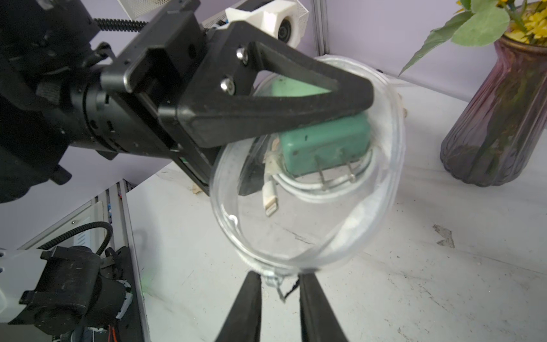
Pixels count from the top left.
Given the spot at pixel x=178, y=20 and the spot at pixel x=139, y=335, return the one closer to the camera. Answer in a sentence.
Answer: Depth-wise, of the spot at pixel x=178, y=20 and the spot at pixel x=139, y=335, the nearer is the spot at pixel x=178, y=20.
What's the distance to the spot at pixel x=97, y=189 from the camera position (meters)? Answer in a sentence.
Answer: The distance between the lens and the spot at pixel x=97, y=189 is 0.586 metres.
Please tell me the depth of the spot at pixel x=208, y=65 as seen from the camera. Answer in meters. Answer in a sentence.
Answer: The estimated depth of the spot at pixel x=208, y=65 from the camera is 0.093 metres.
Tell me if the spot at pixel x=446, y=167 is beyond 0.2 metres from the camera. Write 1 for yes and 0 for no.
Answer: 1
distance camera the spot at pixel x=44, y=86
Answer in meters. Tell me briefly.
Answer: The depth of the spot at pixel x=44, y=86 is 0.126 metres.
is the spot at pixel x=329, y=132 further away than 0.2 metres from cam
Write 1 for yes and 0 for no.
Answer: 0
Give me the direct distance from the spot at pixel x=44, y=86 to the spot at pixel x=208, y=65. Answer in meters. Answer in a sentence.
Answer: Taking depth into account, the spot at pixel x=44, y=86 and the spot at pixel x=208, y=65 are 0.110 metres apart.
